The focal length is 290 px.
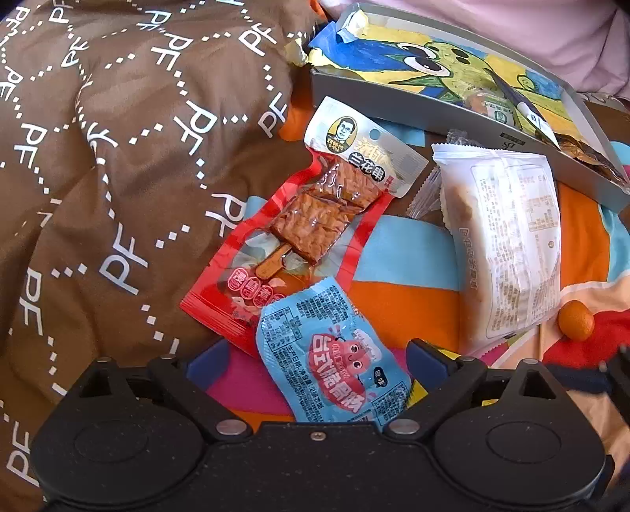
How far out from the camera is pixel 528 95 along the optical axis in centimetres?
26.1

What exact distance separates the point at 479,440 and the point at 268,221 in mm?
148

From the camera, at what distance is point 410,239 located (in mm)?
183

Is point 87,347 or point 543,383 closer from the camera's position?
point 543,383

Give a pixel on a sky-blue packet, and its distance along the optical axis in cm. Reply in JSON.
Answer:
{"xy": [331, 358], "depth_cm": 14.2}

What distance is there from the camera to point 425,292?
0.587 ft

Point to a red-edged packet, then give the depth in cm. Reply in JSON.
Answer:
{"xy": [284, 236], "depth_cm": 16.3}

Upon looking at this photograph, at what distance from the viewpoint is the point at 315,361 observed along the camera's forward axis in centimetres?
14.2

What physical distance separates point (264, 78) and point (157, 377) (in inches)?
8.21

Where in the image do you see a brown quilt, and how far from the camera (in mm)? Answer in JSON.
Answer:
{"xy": [117, 156], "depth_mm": 124}

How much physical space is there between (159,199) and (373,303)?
0.141 metres

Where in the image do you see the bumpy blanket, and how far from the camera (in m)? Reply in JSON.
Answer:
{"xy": [393, 303], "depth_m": 0.174}

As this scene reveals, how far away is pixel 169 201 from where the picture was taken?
0.156 meters

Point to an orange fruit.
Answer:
(575, 325)

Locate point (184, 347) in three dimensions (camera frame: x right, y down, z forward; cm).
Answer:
(-6.8, 3.8, 13.5)

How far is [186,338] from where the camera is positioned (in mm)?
137

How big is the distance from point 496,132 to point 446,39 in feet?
0.819

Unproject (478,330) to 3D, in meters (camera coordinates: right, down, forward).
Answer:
(0.100, 0.037, 0.164)

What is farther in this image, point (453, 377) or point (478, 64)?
point (478, 64)

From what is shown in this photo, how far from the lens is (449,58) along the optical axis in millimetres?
273

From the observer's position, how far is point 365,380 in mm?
141

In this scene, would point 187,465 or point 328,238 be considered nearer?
point 187,465
